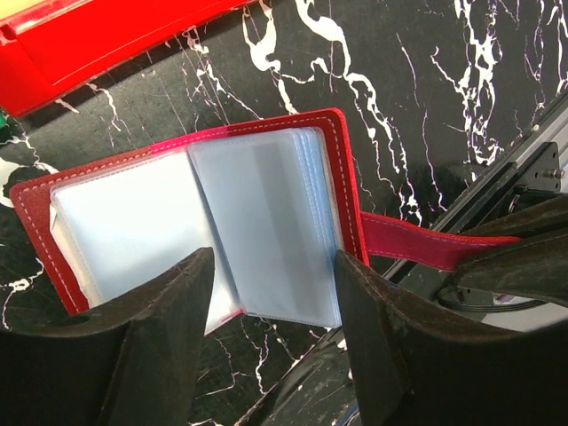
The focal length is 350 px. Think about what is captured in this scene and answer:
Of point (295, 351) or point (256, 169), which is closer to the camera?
point (256, 169)

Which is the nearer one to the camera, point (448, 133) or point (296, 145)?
point (296, 145)

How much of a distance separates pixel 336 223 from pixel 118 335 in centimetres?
10.0

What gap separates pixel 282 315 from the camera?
172 mm

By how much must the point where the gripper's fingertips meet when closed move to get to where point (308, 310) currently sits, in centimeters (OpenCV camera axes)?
(1.6, 2.6, 1.3)

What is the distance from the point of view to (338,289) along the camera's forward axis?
5.38 inches

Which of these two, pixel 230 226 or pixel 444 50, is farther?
pixel 444 50

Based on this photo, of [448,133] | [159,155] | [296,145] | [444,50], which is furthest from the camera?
[448,133]

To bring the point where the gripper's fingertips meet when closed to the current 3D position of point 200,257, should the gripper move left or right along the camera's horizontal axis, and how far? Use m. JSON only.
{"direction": "left", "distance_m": 0.027}

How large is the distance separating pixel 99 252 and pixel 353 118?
166 mm

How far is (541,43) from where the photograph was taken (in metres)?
0.329

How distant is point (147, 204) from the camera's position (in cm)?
14.8

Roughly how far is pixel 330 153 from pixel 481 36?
239mm

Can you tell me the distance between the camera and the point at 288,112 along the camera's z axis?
0.198 meters

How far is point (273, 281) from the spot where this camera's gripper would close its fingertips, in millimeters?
20

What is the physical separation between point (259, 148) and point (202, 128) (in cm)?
4.8

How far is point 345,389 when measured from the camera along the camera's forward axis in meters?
0.272

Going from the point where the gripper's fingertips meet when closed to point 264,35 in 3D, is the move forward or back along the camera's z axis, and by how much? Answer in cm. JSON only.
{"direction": "forward", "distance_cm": 3.3}

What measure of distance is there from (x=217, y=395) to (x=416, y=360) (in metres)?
0.175

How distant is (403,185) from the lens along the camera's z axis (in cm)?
26.0

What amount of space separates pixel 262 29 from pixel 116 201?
0.115 m

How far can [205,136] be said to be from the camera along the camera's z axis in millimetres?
165

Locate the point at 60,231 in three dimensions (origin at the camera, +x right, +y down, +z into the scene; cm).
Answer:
(-8.4, 0.6, 13.3)

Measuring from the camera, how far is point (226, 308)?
17.8 centimetres

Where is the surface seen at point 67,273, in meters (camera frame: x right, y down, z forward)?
(-0.084, 0.023, 0.138)

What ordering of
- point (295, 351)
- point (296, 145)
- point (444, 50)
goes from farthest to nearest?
1. point (444, 50)
2. point (295, 351)
3. point (296, 145)

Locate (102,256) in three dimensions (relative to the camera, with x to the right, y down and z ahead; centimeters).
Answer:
(-7.1, 1.6, 13.9)
